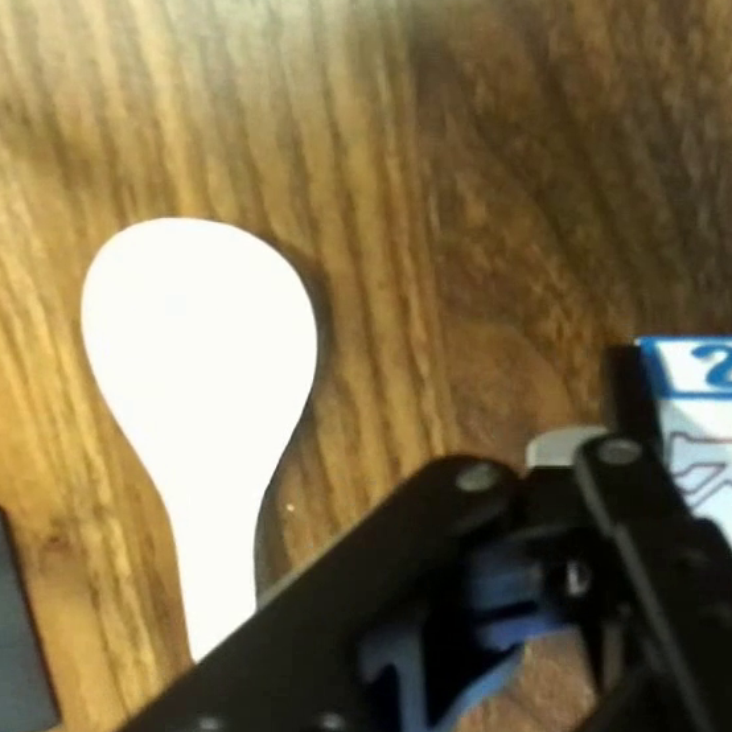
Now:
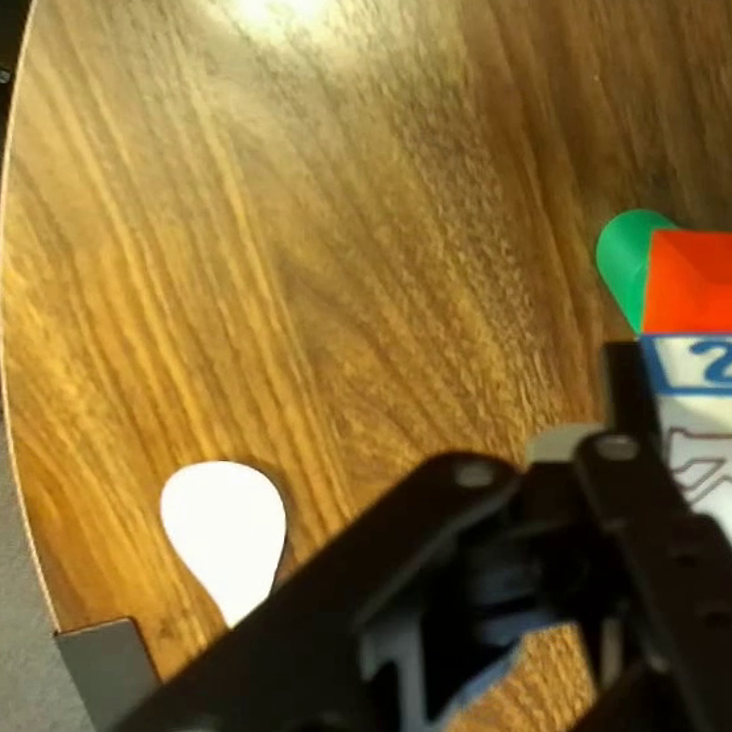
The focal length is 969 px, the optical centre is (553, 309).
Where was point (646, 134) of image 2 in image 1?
out of view
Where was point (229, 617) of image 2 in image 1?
[180, 529]
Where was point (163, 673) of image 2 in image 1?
[43, 614]
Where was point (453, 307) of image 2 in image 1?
[695, 5]
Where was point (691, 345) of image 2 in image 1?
moved
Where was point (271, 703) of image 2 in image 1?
on the gripper
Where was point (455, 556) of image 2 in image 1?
on the gripper
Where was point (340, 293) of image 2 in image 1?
out of view
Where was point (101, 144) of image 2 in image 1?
out of view
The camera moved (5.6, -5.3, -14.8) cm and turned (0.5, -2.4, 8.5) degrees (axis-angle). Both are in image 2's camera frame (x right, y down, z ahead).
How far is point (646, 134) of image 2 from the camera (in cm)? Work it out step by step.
In image 1: out of view, so can't triangulate
Estimated depth ≈ 30.4 cm
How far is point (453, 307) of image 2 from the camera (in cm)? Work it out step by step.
In image 1: (695, 5)
Lens distortion: small
Corrected for the turn = (695, 5) rotated by (-0.5, 2.4, -8.5) degrees = (690, -8)
Parallax in y = -8 − 307 = -315 px
Pixels from centre = -8 − 309 = -317 px
Depth = (focal length × move down − pixels from centre × move ahead) / parallax = (969 × (-5.3) − (-317) × (-14.8)) / (-315) = (-5135.7 − 4691.6) / (-315) = -9827.3 / (-315) = 31.2 cm
